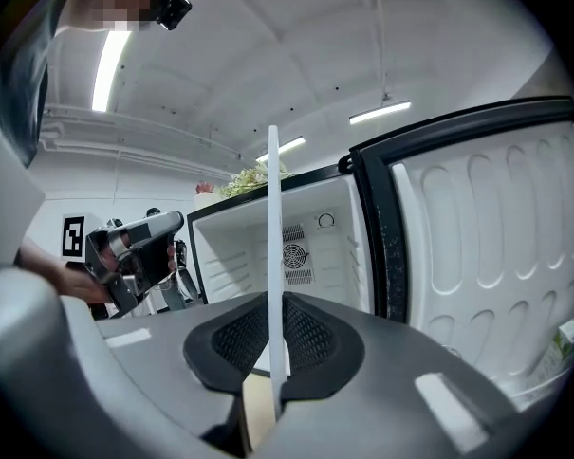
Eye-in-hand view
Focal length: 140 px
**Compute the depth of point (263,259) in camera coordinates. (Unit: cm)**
51.3 centimeters

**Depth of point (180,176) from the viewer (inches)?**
106.8 inches

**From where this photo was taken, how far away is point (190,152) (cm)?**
269.0 centimeters

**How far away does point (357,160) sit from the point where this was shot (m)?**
0.165 meters

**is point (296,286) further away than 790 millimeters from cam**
nope

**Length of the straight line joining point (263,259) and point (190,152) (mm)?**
3613 millimeters

